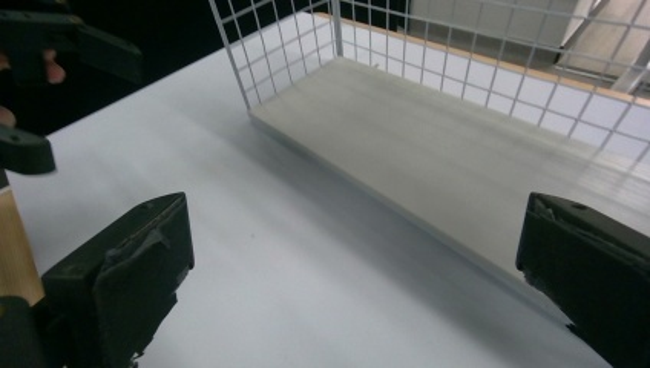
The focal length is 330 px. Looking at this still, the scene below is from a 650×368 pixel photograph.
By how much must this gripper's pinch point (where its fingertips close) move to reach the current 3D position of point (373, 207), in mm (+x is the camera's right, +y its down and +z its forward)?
(33, 14, 174)

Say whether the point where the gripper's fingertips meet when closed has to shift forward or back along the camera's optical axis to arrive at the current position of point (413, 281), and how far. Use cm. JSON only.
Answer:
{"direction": "forward", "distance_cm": 12.7}

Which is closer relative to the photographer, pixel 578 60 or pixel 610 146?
pixel 610 146

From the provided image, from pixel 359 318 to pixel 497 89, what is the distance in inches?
11.51

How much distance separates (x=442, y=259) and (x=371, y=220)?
0.207 ft

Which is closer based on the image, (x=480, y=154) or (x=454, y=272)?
(x=454, y=272)

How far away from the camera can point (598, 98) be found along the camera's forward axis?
339mm

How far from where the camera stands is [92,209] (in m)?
0.331

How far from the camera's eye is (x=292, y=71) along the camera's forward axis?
44.9 centimetres

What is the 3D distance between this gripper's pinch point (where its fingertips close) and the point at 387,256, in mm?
156

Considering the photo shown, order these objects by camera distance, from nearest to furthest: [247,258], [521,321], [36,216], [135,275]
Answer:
[135,275]
[521,321]
[247,258]
[36,216]

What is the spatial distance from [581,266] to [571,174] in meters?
0.241

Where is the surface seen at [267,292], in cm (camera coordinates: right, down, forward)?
(-4.2, 8.1, 24.8)

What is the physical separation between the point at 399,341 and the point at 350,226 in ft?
0.313

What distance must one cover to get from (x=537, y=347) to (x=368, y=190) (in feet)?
0.514

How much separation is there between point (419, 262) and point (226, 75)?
377mm

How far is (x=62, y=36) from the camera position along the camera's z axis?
0.212 metres

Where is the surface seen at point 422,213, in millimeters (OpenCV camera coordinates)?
(76, 23, 258)

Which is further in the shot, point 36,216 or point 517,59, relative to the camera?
point 517,59

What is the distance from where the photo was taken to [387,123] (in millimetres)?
335

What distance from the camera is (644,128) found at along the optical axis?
0.999ft

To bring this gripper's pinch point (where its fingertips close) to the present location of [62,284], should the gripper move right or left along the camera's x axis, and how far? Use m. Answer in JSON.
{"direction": "left", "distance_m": 0.051}

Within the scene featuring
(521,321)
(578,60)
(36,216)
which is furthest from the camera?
(578,60)

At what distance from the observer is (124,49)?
0.222 metres

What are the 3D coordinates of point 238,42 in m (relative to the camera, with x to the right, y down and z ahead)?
(-0.139, -0.229, 0.537)

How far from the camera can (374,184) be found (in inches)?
11.21

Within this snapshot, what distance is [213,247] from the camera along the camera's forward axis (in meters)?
0.282
